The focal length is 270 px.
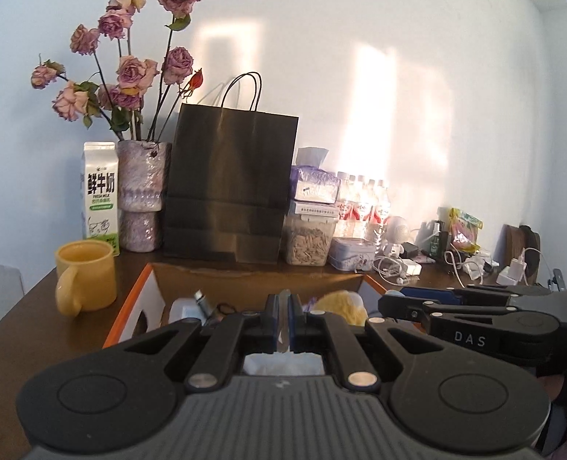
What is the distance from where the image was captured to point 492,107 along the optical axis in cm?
79.0

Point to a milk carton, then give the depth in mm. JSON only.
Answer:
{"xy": [100, 194], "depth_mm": 444}

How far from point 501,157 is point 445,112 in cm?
40.5

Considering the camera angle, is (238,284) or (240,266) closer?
(238,284)

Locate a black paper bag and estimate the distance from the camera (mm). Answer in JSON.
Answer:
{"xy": [231, 187], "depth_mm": 563}

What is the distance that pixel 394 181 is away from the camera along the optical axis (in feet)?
2.519

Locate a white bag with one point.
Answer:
[282, 363]

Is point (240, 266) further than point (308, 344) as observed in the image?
Yes

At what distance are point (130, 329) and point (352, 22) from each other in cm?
87.8

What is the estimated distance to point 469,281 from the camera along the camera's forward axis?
664 millimetres

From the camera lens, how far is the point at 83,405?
1.53 inches

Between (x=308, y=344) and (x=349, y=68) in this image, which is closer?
(x=308, y=344)

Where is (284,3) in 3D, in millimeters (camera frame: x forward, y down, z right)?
(559, -626, 4)

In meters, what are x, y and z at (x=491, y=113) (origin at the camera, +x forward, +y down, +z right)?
(0.794, -0.481, 0.850)

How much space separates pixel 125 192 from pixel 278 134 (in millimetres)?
344

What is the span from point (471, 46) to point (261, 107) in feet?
2.994

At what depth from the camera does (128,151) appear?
0.476m

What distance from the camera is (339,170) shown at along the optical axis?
2.357 feet

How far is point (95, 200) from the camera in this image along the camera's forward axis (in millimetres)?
438

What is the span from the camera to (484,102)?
2.543ft

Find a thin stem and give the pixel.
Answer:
(284, 312)

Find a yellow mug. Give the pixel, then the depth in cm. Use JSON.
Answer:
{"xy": [86, 277], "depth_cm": 29.0}

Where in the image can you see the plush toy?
[340,306]
